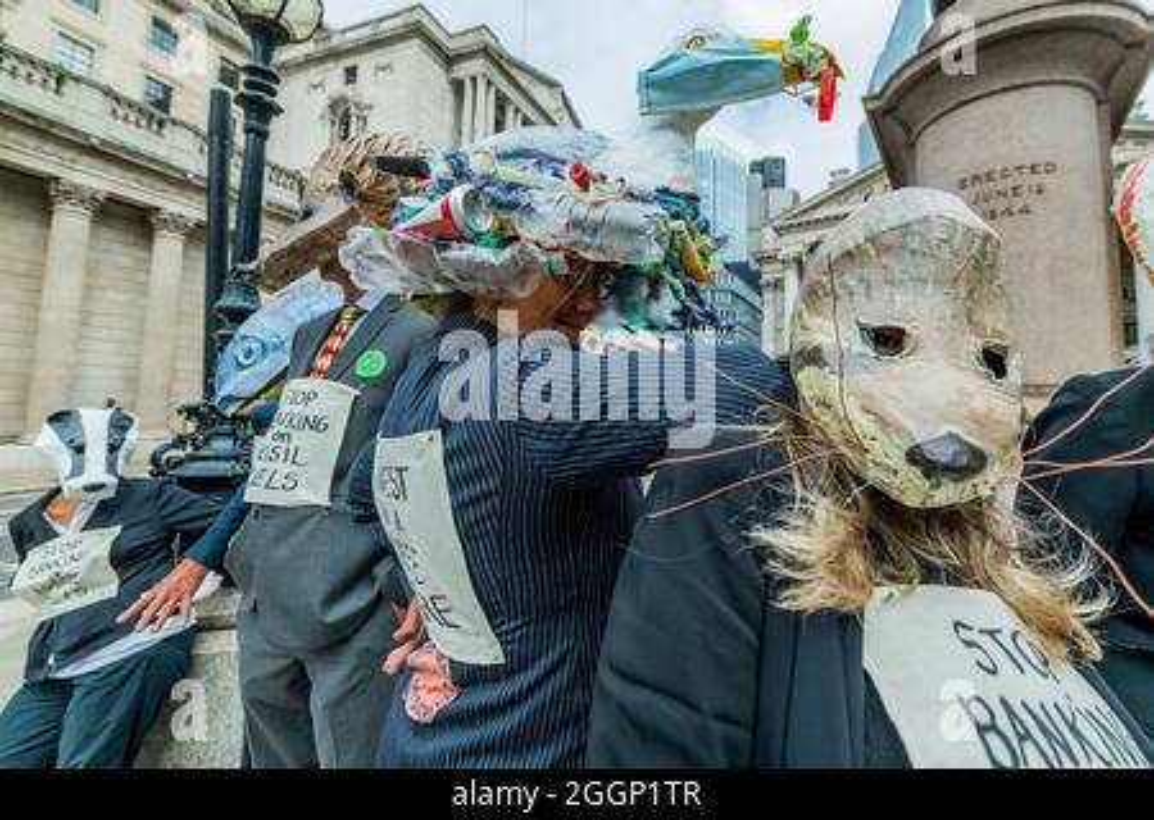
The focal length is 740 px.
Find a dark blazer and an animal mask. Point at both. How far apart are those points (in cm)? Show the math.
Dark blazer: at (326, 541), depth ≈ 127.1 cm
Animal mask: at (911, 349), depth ≈ 69.3 cm
Gap in the image plane ≈ 79.9 cm
Depth gap = 127.1 - 69.3 = 57.8 cm
Total distance = √(gap in the image plane² + depth gap²) = √(79.9² + 57.8²) = 98.6 cm
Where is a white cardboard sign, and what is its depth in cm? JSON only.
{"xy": [983, 688], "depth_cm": 64.3}
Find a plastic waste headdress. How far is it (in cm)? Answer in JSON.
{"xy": [529, 224], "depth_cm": 91.4}
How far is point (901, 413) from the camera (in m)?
0.662
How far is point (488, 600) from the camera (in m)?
0.843
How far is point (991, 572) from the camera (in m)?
0.719
